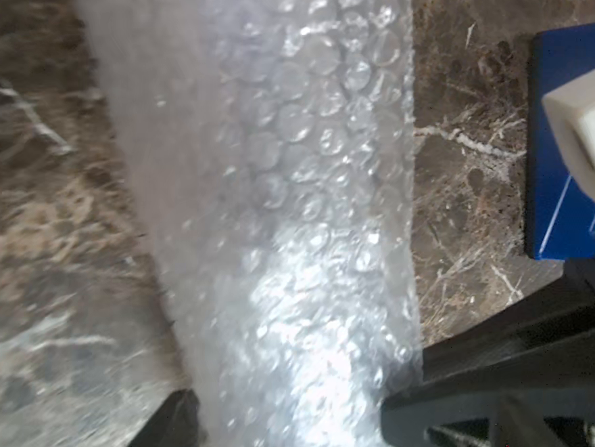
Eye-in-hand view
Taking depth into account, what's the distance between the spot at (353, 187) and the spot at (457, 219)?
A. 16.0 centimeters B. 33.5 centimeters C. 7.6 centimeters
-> A.
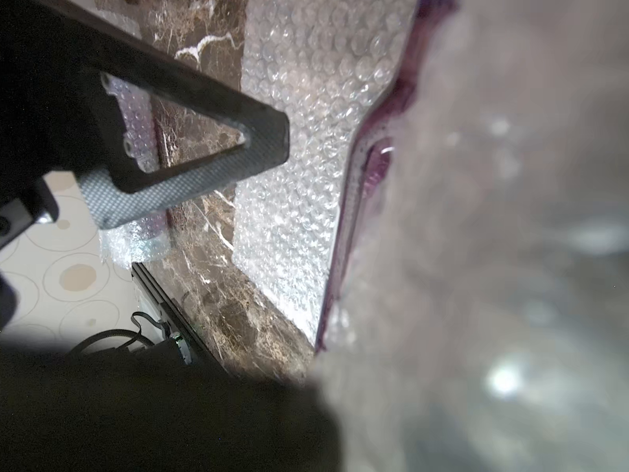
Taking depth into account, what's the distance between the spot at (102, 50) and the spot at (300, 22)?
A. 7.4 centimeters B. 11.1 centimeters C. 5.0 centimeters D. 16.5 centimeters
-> B.
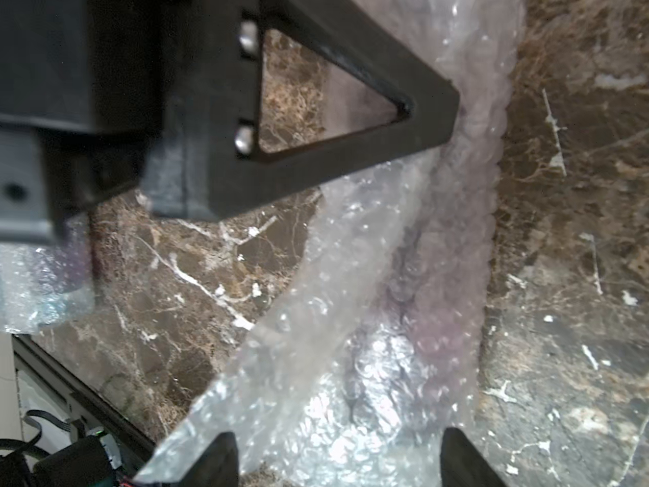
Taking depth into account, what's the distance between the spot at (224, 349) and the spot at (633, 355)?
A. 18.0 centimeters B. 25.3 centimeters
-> B.
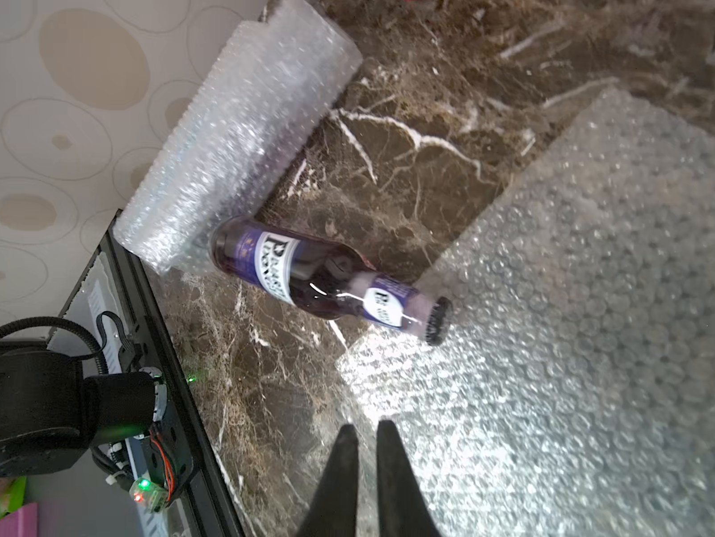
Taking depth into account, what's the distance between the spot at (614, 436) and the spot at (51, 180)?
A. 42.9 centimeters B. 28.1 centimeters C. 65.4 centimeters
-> C.
